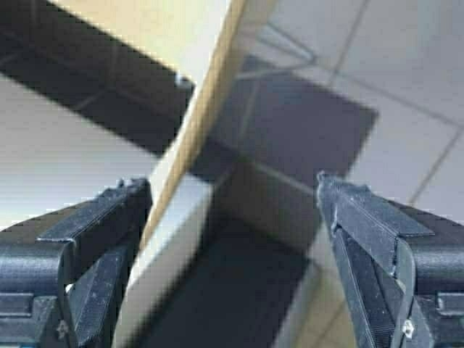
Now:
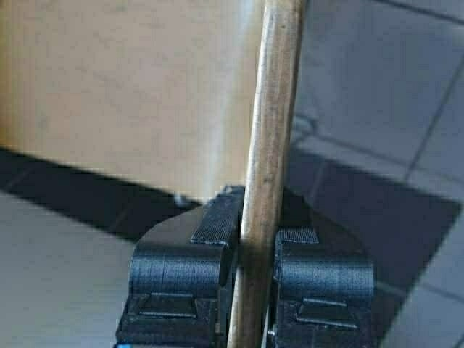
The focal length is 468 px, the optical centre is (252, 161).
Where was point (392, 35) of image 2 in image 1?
out of view
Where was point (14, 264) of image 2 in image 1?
[58, 160]
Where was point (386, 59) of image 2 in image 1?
out of view
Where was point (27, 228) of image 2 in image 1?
[71, 133]
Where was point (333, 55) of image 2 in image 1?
out of view
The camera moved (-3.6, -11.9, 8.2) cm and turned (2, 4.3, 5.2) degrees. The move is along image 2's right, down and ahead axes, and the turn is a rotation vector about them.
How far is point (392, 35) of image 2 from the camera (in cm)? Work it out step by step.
Match in image 1: out of view, so can't triangulate
Depth ≈ 77.4 cm
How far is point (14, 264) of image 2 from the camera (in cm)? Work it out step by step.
Match in image 1: (58, 160)
Lens distortion: small
Corrected for the turn = (58, 160) rotated by (-2, -4.3, -5.2) degrees = (17, 196)
Shift in y = 196 - 264 = -68 px
Pixels from centre = 196 - 161 = 35 px
Depth = (focal length * move down - pixels from centre * move ahead) / shift = (468 * (-11.9) - 35 * 8.2) / (-68) = (-5569.2 - 287) / (-68) = -5856.2 / (-68) = 86.1 cm
